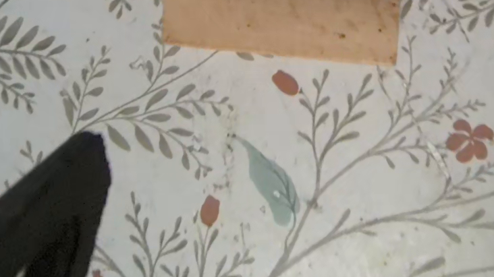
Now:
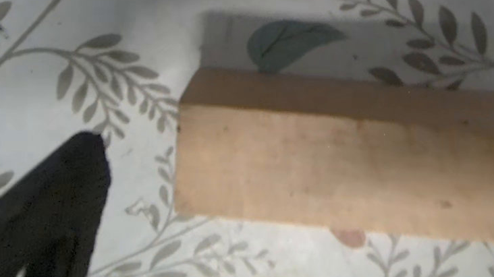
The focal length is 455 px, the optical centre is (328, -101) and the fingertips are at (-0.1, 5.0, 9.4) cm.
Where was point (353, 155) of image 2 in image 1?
out of view
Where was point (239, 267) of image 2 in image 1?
[208, 110]
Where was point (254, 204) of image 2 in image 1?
[214, 37]
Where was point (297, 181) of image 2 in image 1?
[242, 19]
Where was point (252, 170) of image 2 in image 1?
[212, 11]
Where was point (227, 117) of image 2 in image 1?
out of view
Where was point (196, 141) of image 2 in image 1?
out of view
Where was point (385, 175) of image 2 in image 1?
[300, 14]
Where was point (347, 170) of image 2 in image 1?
[275, 11]
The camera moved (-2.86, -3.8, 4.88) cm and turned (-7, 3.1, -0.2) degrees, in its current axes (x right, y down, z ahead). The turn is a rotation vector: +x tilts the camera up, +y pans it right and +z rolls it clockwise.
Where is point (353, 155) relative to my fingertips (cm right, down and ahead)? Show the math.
In image 1: out of view, so can't triangulate
Depth by eye ≈ 9.6 cm
Right of the camera ≈ 0.5 cm
Down from the camera ≈ 5.1 cm
Offset = (right, down, depth) - fingertips = (0.5, 5.1, 9.6) - (-0.1, 5.0, 9.4) = (0.6, 0.1, 0.2) cm
Would closing now pinch that exact spot? yes
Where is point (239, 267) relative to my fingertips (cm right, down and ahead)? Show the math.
In image 1: (208, 110)
Lens distortion: small
Without the rotation = (208, 110) rotated by (7, -3.1, 0.2) degrees = (187, 48)
Parallax in y = 48 - 267 = -219 px
Pixels from centre = 48 - (-101) = 149 px
Depth = (focal length × move down - pixels from centre × move ahead) / parallax = (455 × (-3.8) - 149 × 4.88) / (-219) = (-1729 - 727.12) / (-219) = -2456.12 / (-219) = 11.2 cm
Right of the camera ≈ -2.2 cm
Down from the camera ≈ 8.5 cm
Offset = (right, down, depth) - fingertips = (-2.2, 8.5, 11.2) - (-0.1, 5.0, 9.4) = (-2.1, 3.5, 1.8) cm
Would closing now pinch that exact spot? no
